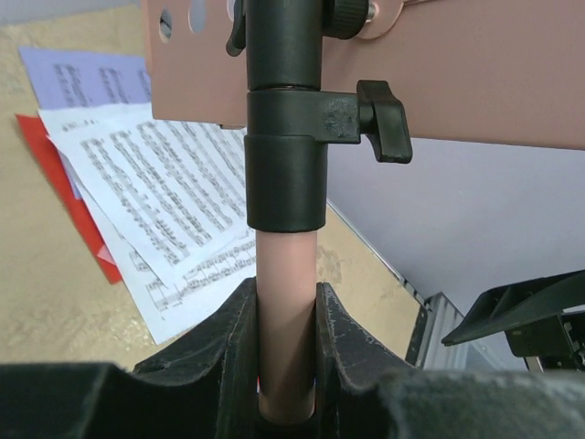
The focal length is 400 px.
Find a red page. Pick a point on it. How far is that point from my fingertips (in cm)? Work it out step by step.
Where the fingertips would meet: pixel (290, 286), depth ≈ 14.8 cm
Red page: pixel (32, 127), depth ≈ 42.6 cm
Ahead = object depth − fingertip depth = 42.6 − 14.8 = 27.8 cm
Right of the fingertips ≈ -29.6 cm
Down from the fingertips ≈ -12.7 cm
Total distance = √(ahead² + right² + down²) = √(27.8² + (-29.6)² + (-12.7)²) = 42.5 cm
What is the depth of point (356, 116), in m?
0.112
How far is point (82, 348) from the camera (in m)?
0.365
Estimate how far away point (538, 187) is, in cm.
58.4
